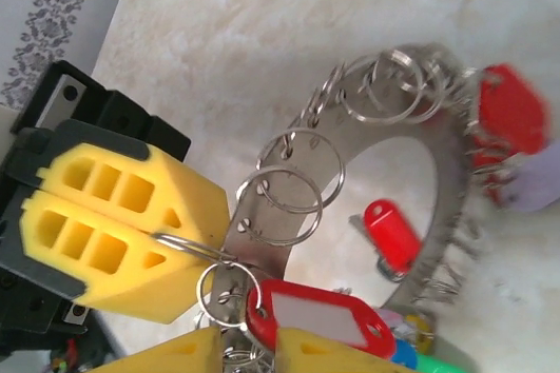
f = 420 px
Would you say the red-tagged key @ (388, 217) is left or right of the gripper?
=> right
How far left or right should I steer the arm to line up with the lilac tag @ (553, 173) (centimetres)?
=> 14.2cm to the right
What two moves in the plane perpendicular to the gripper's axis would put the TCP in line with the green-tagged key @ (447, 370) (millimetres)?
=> 94mm to the right; 87mm down
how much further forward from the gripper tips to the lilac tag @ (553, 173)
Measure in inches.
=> 4.2in
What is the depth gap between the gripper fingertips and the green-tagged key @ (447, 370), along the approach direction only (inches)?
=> 2.7in
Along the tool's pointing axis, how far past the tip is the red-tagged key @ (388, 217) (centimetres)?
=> 14.3cm
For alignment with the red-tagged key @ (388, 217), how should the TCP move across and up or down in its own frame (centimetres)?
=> 8.3cm to the right; 4.7cm down
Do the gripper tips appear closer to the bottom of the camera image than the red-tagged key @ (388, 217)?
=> yes
